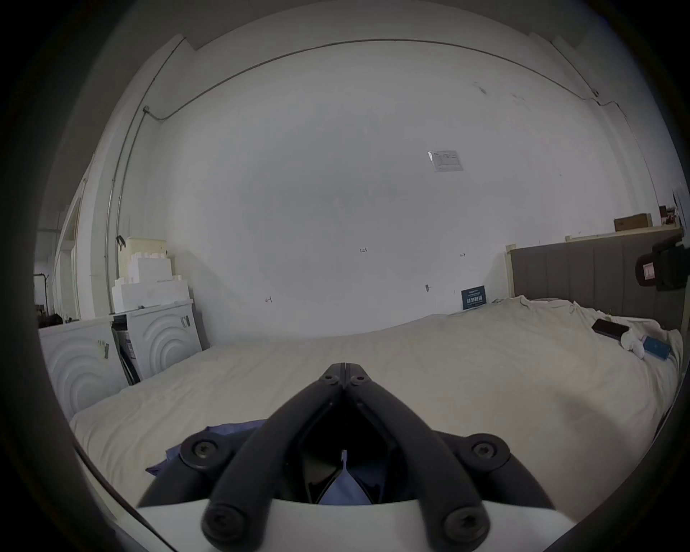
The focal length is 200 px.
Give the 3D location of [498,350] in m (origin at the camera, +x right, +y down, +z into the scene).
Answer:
(0.504, 0.242, 0.519)

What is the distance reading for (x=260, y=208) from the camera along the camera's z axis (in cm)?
122.9

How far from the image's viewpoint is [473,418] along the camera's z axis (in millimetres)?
302

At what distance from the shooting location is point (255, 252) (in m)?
1.241

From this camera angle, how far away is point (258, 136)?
121.7 centimetres

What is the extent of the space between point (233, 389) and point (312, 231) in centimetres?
93.7

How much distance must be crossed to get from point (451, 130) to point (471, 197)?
546 millimetres

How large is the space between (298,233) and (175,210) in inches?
48.62

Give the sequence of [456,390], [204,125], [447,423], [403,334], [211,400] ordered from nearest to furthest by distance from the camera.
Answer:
[447,423] → [456,390] → [211,400] → [403,334] → [204,125]

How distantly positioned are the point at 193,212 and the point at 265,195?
689 millimetres

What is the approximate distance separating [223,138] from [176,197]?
653 millimetres

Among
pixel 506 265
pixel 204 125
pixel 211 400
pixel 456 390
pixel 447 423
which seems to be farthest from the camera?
pixel 204 125

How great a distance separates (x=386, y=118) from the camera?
3.720 ft

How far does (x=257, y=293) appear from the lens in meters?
1.247

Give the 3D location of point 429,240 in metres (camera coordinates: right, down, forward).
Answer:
(0.503, -0.217, 1.144)

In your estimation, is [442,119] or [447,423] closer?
[447,423]

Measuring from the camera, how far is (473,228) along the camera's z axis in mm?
1114

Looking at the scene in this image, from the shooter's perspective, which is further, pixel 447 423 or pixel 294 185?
pixel 294 185

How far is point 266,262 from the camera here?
4.053ft

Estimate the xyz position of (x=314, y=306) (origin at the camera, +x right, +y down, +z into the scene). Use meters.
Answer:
(-0.187, 0.181, 1.213)

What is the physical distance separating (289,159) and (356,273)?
2.942ft

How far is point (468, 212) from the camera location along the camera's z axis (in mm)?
1113

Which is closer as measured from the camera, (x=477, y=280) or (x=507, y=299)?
(x=507, y=299)
